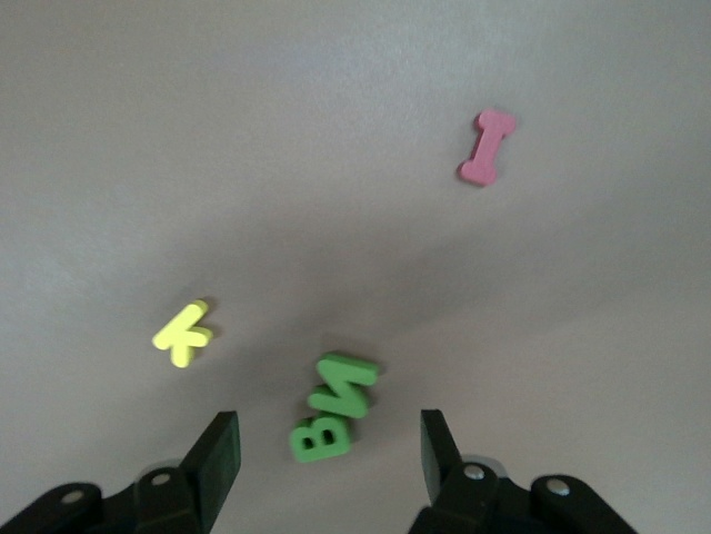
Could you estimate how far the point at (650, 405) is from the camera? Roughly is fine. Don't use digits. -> two hundred thirty-one millimetres
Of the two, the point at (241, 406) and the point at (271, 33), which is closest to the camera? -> the point at (271, 33)
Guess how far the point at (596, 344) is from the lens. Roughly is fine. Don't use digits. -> two hundred twenty-four millimetres
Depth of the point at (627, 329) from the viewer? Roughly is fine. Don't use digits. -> two hundred twenty-one millimetres
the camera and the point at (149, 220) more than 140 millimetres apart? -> yes
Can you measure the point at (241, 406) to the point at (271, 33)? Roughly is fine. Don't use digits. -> one hundred ninety millimetres
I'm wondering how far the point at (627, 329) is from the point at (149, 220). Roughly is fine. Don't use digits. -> two hundred fifty millimetres
